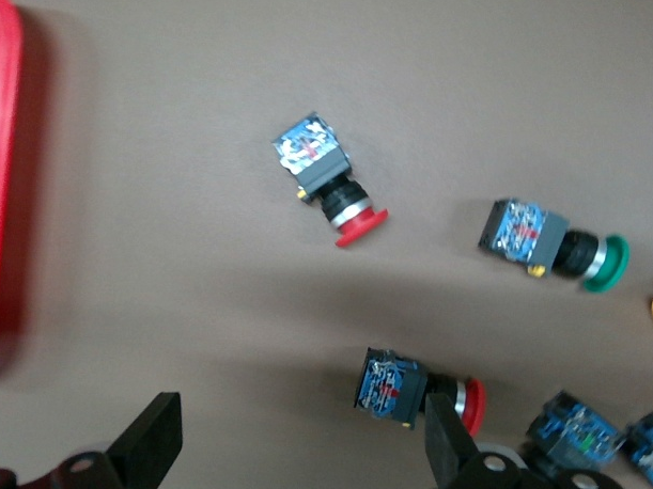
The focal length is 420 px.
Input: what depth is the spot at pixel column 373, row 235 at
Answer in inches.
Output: Approx. 10.9 inches
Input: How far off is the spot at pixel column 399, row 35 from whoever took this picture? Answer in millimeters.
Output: Approx. 266 millimeters
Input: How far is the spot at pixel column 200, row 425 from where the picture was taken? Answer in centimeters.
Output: Approx. 29.2 centimeters
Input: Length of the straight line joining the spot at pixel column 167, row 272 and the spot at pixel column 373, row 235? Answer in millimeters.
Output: Approx. 143 millimeters
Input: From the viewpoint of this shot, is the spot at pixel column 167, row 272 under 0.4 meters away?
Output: Yes
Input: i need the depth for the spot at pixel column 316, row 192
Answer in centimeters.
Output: Approx. 25.7 centimeters
